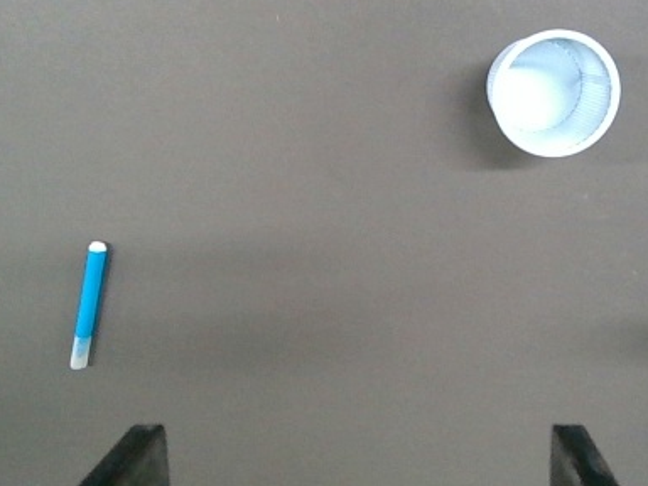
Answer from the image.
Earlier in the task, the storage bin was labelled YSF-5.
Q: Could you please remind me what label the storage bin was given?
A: It was labelled YSF-5.
Q: Tell me the distance between point (178, 351) and the spot at (556, 93). (Unit: cm) No need to be exact. Write numbers in words.
A: forty-three centimetres
Q: How far into the scene is point (274, 392), counting from the camera? (Unit: cm) No need to be exact. Write numbers in words.
A: sixty-six centimetres
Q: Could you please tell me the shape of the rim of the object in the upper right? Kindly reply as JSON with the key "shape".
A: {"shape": "circular"}
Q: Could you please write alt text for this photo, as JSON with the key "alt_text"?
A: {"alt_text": "Overhead view of a marker and an open cup lying far apart on a plain surface, with gripper tips at the bottom edge."}
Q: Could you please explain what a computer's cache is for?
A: A cache keeps frequently used data close at hand so it can be accessed more quickly.
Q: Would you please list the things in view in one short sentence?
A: A blue and white marker, a white cup and two dark gripper fingers are in view on a grey-brown surface.
Q: How far away does point (178, 351) sit from the point where this was shot? (Unit: cm) No need to be exact. Write numbers in words.
A: sixty-six centimetres
